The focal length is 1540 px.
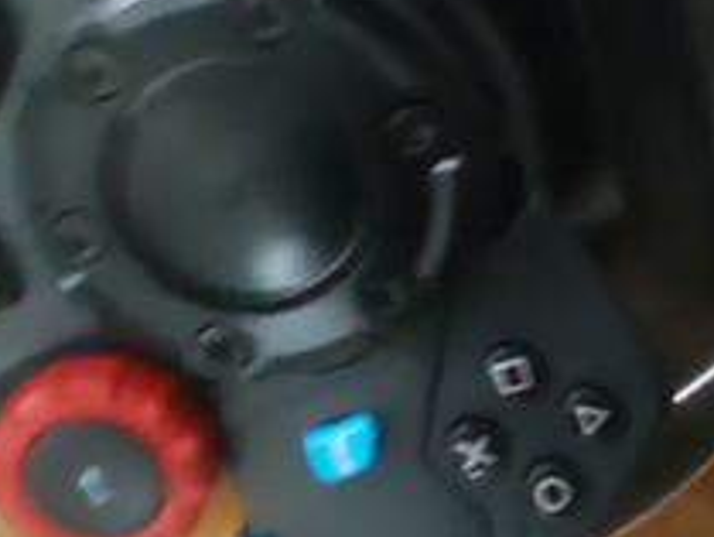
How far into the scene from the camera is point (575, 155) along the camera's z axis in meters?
0.314

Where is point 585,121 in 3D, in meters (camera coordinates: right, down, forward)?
(0.046, -0.030, 0.312)

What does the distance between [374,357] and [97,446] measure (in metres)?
0.045

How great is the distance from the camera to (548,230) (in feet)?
0.822

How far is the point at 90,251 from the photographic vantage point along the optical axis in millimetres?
254

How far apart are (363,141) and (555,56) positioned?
0.257 feet

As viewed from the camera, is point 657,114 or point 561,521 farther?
point 657,114

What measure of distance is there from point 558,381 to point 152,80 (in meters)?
0.081

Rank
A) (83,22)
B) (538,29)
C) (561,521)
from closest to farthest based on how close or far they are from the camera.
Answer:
(83,22) → (561,521) → (538,29)

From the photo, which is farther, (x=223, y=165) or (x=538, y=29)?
(x=538, y=29)

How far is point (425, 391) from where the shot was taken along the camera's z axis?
25.8cm

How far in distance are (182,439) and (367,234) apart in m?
0.046

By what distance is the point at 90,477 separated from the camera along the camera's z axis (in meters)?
0.260

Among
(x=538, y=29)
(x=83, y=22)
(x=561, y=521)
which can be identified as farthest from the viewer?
(x=538, y=29)

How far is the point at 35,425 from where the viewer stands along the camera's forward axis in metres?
0.259

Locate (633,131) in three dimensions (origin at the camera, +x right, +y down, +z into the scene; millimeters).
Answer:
(56, -28, 311)

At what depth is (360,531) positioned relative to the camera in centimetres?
26.6

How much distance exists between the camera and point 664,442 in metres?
0.276

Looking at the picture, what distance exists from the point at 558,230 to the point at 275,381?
0.173ft

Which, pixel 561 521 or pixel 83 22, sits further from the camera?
pixel 561 521

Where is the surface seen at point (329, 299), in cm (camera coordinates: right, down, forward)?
(-0.4, 0.5, 24.5)

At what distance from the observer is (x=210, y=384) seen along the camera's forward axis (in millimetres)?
261

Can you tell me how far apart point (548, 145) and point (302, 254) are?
3.34 inches
